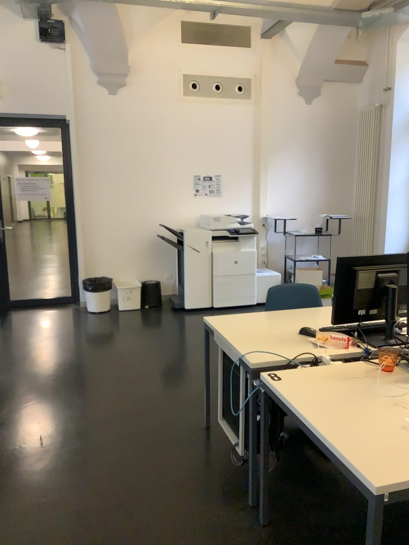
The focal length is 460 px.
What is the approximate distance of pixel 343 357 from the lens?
211 cm

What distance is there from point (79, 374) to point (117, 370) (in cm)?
31

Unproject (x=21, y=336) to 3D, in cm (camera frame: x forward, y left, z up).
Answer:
(468, 187, -72)

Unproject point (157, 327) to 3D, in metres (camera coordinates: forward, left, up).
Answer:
(4.97, 0.50, -0.67)

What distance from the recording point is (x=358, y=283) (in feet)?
7.62

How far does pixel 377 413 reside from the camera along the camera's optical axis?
161 cm

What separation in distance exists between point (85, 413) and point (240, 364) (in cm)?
142

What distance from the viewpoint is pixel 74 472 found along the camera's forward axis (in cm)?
246

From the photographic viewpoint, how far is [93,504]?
222 centimetres

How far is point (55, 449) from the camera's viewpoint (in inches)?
106

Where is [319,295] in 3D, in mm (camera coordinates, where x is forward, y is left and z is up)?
(3283, -834, -212)

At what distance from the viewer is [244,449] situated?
2326mm

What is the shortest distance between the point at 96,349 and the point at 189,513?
7.84 ft

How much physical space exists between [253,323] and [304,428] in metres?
1.12

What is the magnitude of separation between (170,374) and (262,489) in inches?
67.7

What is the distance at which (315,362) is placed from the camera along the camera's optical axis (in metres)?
2.10

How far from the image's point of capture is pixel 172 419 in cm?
302

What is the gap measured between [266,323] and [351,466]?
4.54 ft
